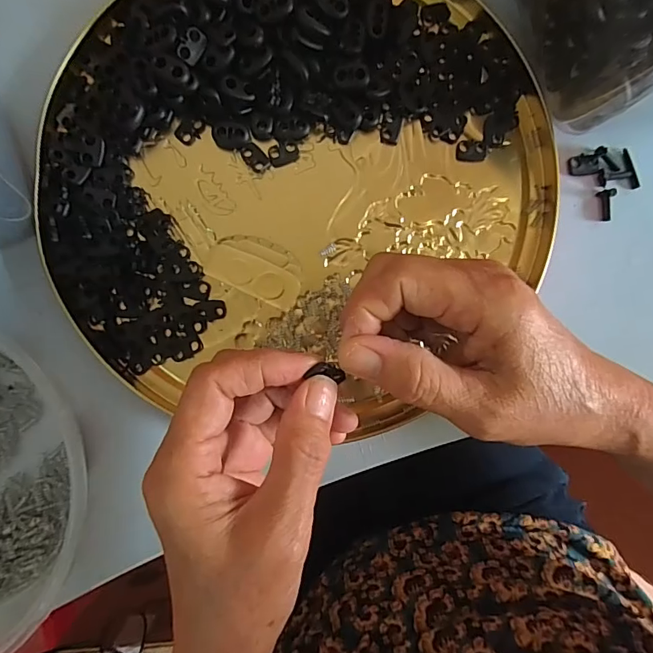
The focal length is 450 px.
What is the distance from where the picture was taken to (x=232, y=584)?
0.552 ft

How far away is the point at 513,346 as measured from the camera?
0.570 feet

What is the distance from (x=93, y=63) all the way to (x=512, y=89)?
0.831 ft

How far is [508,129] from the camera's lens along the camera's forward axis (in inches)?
10.83

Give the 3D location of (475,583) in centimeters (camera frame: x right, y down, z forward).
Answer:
(10.2, 17.5, 31.7)

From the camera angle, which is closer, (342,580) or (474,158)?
(474,158)

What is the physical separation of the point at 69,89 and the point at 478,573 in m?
0.415

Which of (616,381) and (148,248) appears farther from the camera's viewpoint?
(148,248)

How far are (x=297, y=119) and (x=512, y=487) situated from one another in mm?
332

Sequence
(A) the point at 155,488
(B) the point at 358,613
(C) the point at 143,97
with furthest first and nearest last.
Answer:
(B) the point at 358,613
(C) the point at 143,97
(A) the point at 155,488

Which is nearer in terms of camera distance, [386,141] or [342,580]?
[386,141]

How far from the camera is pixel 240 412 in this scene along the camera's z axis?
21.3cm

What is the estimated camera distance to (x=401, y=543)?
0.360 m

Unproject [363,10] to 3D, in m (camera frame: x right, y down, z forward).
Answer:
(0.021, -0.181, 0.254)

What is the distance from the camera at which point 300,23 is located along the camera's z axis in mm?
243

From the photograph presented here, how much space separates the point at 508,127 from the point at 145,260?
233 millimetres

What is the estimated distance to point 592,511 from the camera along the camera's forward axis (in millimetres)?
610

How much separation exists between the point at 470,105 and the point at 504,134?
0.028 m

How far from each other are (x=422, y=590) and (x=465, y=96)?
0.328m

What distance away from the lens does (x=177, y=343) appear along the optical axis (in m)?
0.271

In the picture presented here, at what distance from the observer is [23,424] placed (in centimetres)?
26.8

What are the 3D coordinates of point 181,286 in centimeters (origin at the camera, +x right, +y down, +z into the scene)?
(-8.7, -2.5, 27.2)

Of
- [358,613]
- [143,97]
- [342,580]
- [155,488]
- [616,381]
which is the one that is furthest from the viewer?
[342,580]
